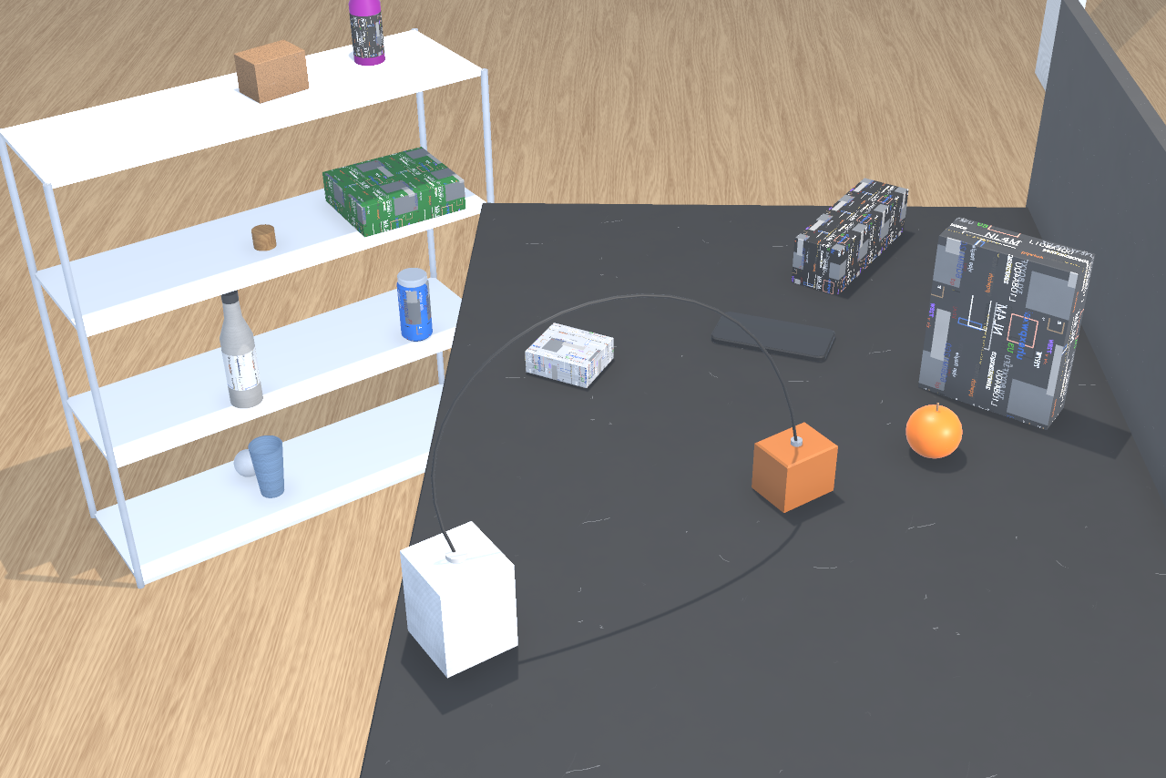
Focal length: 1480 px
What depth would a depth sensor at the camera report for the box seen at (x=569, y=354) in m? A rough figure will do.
Approximately 1.8 meters.
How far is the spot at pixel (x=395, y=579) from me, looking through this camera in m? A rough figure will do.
Roughly 2.8 meters.
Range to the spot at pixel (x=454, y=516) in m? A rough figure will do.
About 1.6 meters.
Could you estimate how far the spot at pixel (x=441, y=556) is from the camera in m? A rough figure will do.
Somewhere near 1.4 meters.
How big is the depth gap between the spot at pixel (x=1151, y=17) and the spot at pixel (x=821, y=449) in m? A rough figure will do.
by 3.6 meters
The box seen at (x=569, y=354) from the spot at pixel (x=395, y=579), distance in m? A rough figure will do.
Roughly 1.1 meters in a straight line.
